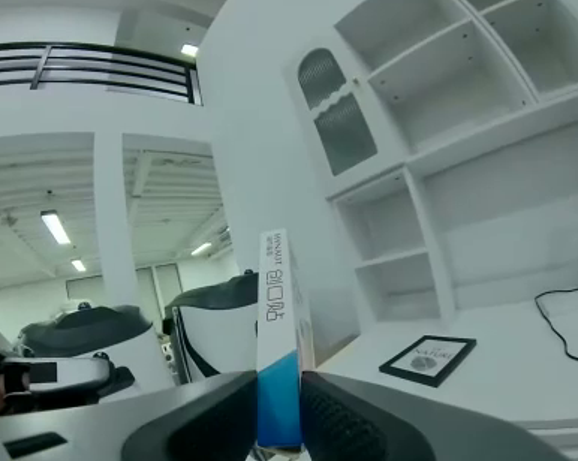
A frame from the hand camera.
- Depth-wise, the point at (446, 101) or the point at (253, 72): which comes first? Reply in plain English.
- The point at (446, 101) is nearer.
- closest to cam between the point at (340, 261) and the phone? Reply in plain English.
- I can't see the phone here.
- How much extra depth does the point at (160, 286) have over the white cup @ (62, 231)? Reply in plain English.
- The camera can't see the white cup from here.
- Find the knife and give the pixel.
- No knife in view, so I can't say.
- Where along the depth axis is the point at (168, 124), counting from the camera? Reply in plain English.
- Depth: 173.4 cm.
